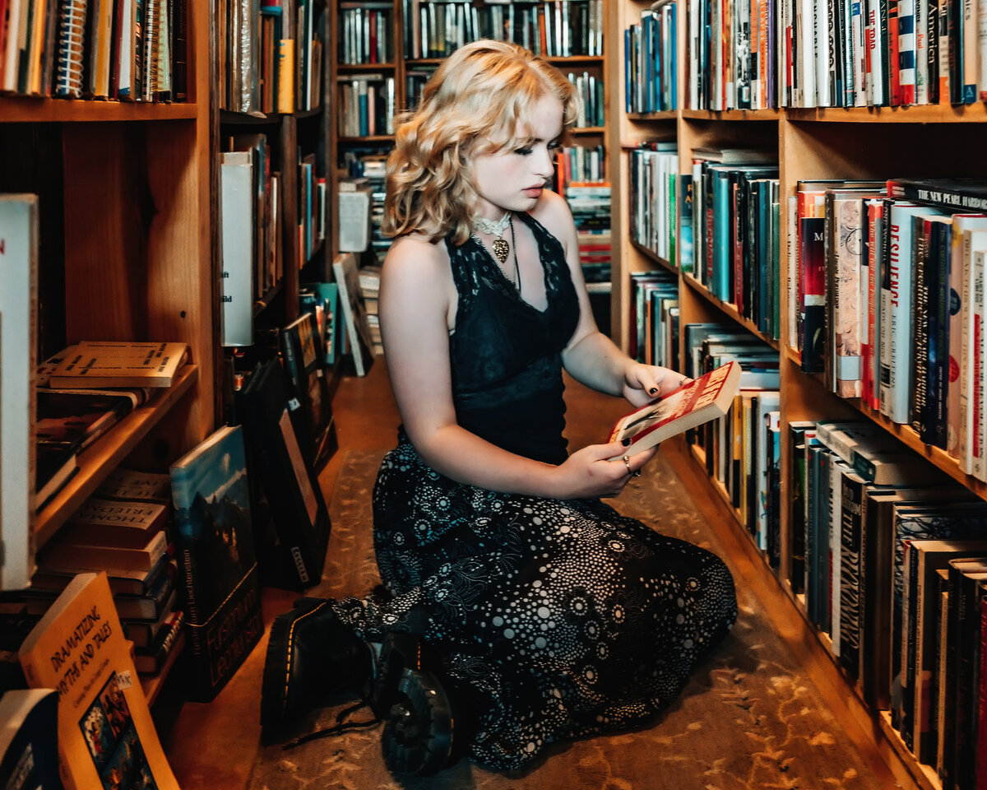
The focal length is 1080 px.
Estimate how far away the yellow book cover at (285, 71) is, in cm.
282.4
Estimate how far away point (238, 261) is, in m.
2.068
